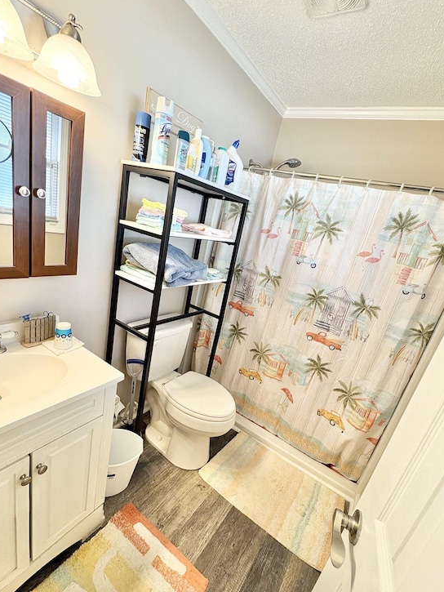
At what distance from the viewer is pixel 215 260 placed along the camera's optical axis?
2.03m

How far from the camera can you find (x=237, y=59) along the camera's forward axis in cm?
165

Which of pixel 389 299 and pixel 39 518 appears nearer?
pixel 39 518

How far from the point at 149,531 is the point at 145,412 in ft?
2.47

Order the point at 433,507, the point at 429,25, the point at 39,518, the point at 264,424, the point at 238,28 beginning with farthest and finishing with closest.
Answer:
the point at 264,424
the point at 238,28
the point at 429,25
the point at 39,518
the point at 433,507

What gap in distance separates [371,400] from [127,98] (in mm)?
1969

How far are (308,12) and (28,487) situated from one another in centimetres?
210

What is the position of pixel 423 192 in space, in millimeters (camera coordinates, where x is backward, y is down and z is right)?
(-1593, -570, 1124)

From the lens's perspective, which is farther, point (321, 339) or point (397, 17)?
point (321, 339)

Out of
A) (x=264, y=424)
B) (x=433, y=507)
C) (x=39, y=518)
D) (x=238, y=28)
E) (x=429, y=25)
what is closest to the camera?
(x=433, y=507)

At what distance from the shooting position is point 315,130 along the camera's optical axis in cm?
208

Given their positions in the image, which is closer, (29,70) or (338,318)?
(29,70)

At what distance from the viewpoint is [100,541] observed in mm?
1179

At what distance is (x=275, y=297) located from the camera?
1.86 meters

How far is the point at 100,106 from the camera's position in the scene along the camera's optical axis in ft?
3.92

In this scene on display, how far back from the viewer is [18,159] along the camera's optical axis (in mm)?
996

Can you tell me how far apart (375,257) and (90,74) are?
150cm

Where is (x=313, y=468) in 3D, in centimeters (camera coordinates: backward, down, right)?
(-177, 115, 60)

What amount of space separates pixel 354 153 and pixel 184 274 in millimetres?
1489

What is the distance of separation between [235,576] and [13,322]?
144 cm

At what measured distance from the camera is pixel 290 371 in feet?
6.02

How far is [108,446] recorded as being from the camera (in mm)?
1095

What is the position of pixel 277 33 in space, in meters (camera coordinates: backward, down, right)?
(-1.43, -1.26, 0.27)
